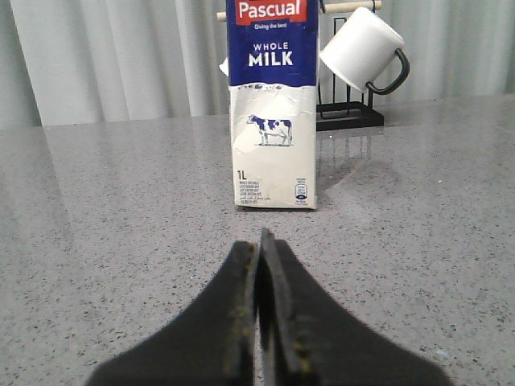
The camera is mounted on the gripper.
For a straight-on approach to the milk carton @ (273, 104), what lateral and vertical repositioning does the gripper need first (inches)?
0.7 inches right; 0.5 inches up
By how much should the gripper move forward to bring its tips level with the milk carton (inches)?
8.9 inches
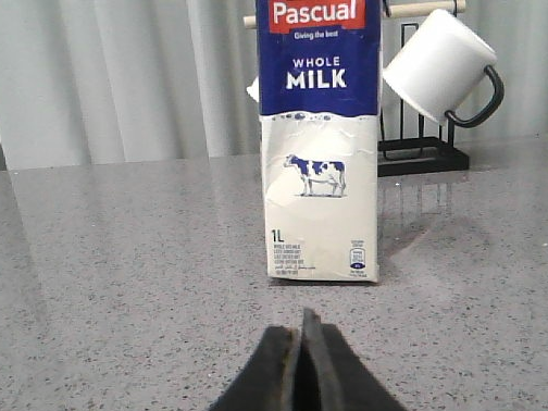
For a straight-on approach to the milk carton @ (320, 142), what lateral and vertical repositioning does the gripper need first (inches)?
0.7 inches right; 0.5 inches up
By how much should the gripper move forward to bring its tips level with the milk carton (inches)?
8.9 inches
